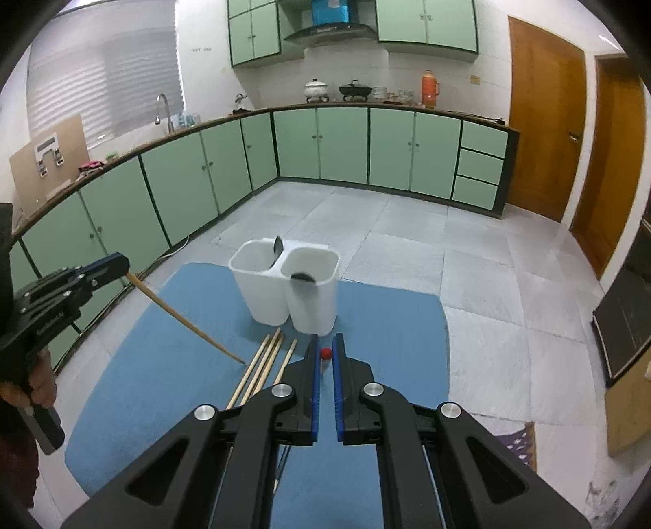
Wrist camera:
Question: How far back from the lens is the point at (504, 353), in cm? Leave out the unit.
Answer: 84.5

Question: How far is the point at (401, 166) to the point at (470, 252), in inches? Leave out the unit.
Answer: 37.2

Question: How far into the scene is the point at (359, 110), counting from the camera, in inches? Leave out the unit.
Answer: 66.1

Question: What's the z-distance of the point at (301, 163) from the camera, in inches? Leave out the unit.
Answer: 87.8

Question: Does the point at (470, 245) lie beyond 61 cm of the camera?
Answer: Yep

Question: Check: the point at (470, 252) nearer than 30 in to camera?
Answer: Nope

